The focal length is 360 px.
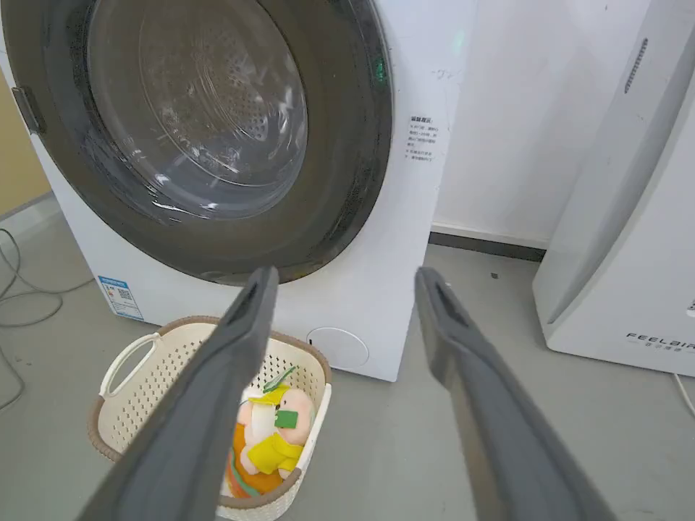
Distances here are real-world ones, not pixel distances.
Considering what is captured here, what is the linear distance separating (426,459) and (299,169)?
0.495m

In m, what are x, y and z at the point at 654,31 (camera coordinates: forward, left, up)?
(0.486, -0.433, 0.323)

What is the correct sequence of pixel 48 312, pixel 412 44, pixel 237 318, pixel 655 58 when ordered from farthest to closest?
pixel 48 312 > pixel 655 58 > pixel 412 44 > pixel 237 318

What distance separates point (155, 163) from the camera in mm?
523

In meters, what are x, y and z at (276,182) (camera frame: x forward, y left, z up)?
(0.495, 0.099, 0.109)

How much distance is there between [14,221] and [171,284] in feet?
2.629

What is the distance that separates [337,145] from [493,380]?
0.344 m

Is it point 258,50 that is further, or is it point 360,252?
point 360,252

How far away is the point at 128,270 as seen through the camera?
0.643 metres

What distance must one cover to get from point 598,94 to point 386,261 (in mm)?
646

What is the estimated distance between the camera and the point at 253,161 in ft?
1.640

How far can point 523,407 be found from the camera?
0.222 feet

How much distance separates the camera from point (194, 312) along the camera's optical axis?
66.8 centimetres

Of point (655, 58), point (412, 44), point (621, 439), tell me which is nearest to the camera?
point (412, 44)

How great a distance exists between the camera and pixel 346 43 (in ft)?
1.046

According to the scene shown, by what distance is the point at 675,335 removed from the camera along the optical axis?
0.643 m

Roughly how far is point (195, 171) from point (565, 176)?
825mm

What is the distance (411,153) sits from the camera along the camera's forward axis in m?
0.392

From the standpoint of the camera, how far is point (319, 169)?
1.339 feet

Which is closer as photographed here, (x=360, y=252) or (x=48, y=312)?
(x=360, y=252)

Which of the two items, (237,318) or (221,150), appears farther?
(221,150)

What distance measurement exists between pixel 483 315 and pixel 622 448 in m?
0.345

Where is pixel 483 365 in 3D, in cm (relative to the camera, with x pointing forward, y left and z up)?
(7.7, -2.9, -2.3)
